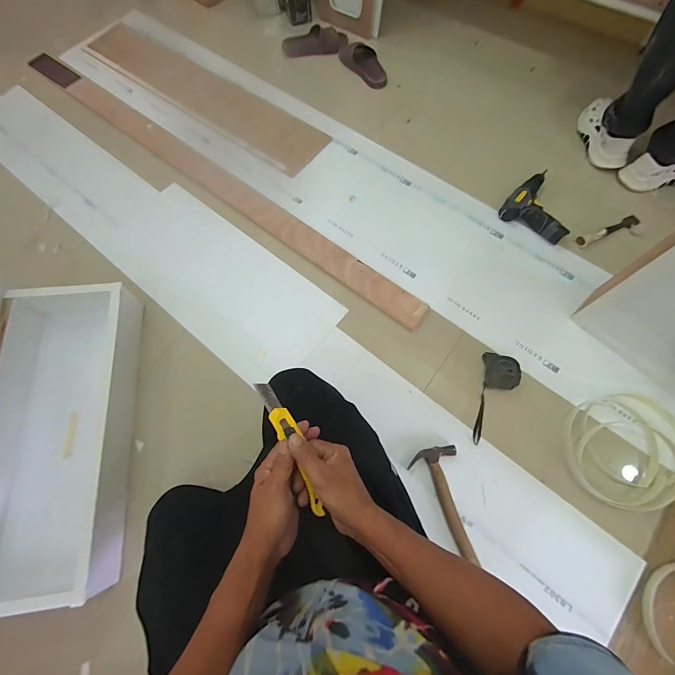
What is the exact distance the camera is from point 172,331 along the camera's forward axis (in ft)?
2.958

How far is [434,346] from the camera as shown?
2.842 ft

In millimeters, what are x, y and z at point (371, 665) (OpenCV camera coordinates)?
(28, 270, 279)

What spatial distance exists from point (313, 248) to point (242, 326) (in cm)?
29.6

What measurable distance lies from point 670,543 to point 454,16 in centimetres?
175.4

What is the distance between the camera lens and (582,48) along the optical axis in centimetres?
126.9

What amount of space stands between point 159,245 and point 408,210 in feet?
2.517

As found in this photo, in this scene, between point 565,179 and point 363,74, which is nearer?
point 565,179

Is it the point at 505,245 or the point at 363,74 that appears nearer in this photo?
the point at 505,245

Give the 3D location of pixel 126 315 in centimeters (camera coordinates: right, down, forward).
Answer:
(-51.5, -5.3, 82.8)

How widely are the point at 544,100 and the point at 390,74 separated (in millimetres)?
531

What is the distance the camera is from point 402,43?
129.9cm

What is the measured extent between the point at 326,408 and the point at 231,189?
0.857m

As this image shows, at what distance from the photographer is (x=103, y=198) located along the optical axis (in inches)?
42.85

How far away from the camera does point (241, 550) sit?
14.71 inches

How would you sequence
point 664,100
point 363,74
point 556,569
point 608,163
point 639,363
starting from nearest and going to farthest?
point 556,569 → point 639,363 → point 664,100 → point 608,163 → point 363,74

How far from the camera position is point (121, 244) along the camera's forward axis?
3.439 feet

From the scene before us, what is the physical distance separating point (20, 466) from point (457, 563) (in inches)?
34.29

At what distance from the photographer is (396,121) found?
1148 mm

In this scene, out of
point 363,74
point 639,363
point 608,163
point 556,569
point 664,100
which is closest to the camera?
point 556,569

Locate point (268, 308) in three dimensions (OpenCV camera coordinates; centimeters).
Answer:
(-18.5, -7.9, 91.1)

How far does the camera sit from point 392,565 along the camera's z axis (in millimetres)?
381

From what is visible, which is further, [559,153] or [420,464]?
[559,153]
